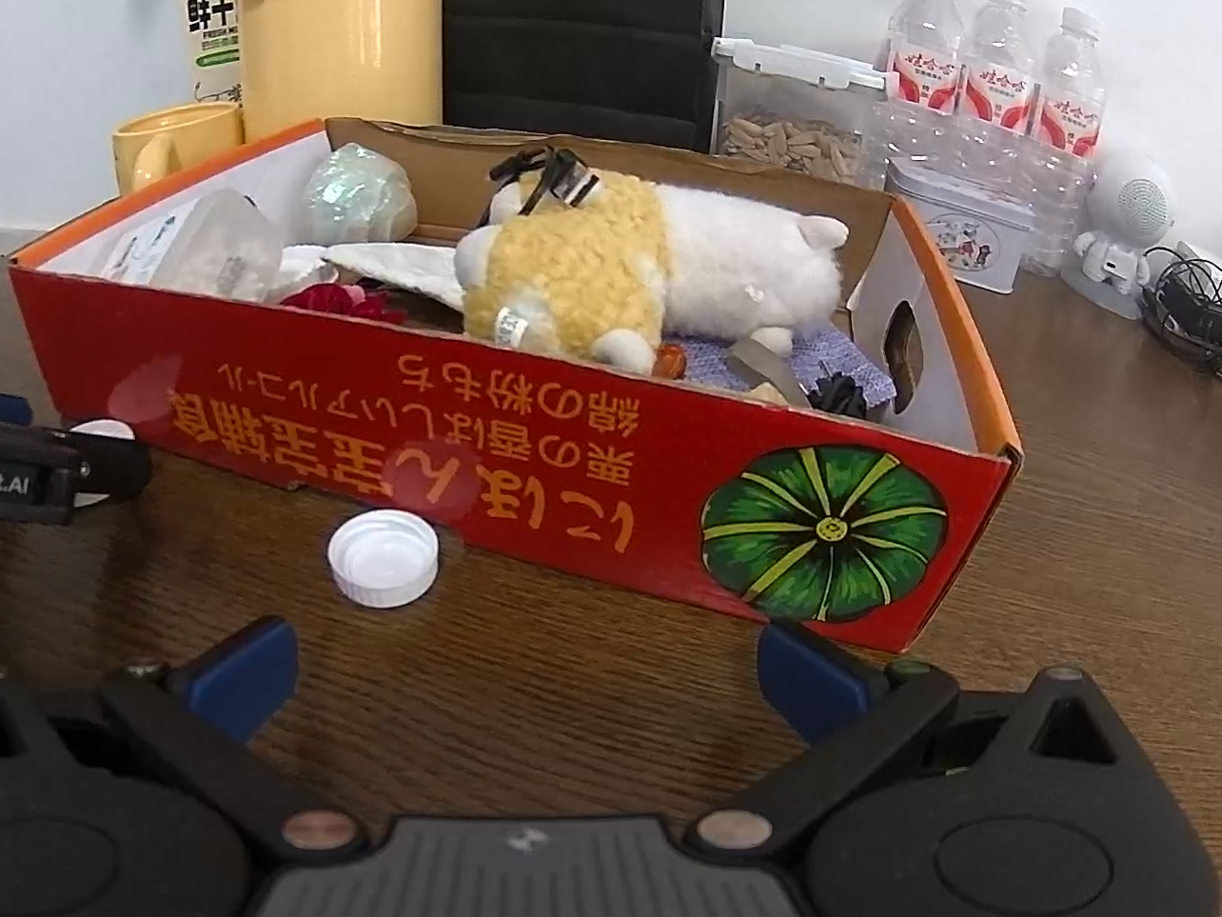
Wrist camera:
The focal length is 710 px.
Look at the white bottle cap seen at x=384, y=556: is the red cardboard box seen at x=700, y=496 to its left or its right in the photo? Right
Is the white bottle cap seen at x=384, y=556 slimmer than 1.6 cm? Return a boolean. False
